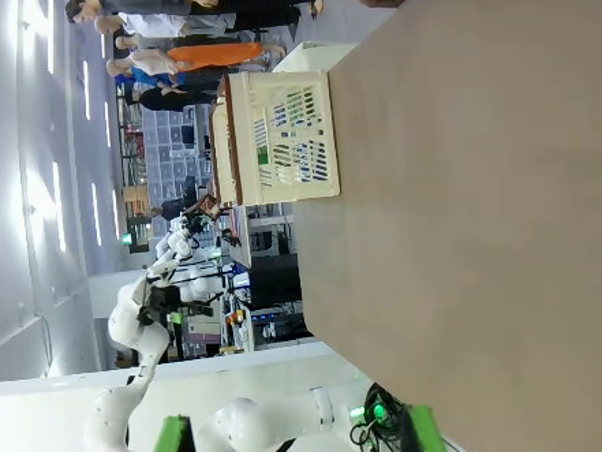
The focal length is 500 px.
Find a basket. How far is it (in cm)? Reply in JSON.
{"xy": [288, 141], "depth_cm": 86.0}
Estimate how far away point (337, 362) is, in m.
1.969
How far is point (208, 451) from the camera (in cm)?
100.3
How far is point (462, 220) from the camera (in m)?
0.521
